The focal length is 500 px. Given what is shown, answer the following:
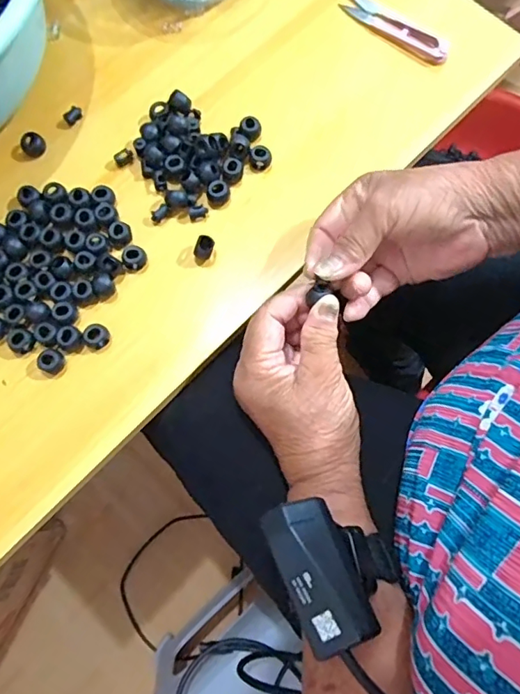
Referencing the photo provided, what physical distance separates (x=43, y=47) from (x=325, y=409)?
1.258 feet

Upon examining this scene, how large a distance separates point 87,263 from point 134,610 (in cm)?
64.1

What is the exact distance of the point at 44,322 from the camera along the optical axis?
1.170 ft

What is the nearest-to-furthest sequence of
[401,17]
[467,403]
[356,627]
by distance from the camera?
[356,627] < [467,403] < [401,17]

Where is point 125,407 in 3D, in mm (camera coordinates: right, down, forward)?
(-94, 43, 350)

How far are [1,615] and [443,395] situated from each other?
29.15 inches

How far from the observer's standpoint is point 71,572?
797 millimetres

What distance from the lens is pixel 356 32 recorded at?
43.4 cm

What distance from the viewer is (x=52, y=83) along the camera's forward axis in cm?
41.8

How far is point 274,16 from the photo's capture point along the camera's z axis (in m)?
0.445

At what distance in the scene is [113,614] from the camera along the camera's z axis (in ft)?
2.564

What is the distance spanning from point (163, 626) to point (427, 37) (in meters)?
0.843

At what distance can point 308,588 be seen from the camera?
23.1 centimetres

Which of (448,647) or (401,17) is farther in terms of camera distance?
(401,17)

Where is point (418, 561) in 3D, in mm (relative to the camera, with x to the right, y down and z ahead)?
(86, 116, 263)

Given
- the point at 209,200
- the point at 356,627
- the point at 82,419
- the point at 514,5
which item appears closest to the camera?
the point at 356,627

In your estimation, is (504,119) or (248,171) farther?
(504,119)

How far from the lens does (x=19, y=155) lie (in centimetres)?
40.5

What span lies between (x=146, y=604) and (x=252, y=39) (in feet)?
2.570

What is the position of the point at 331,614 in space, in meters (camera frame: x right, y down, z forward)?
(0.033, 0.123, 0.224)

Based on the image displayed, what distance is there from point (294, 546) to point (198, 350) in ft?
0.554

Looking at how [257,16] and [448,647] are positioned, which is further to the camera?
[257,16]

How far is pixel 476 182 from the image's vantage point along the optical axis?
287 millimetres
